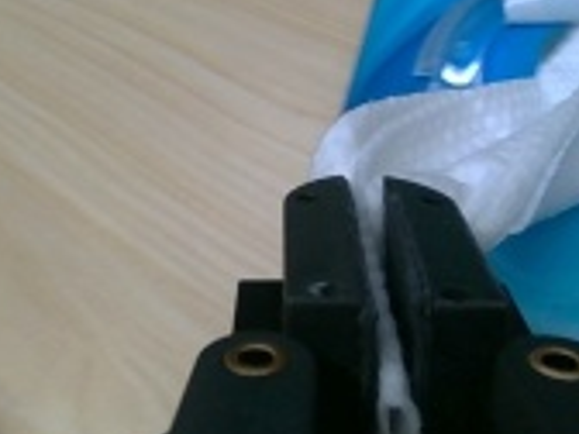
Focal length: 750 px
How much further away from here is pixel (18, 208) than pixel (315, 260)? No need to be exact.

8 in

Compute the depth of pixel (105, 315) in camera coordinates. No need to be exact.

9 in

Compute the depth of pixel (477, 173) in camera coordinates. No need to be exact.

5 in

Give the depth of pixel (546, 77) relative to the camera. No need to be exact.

6 in

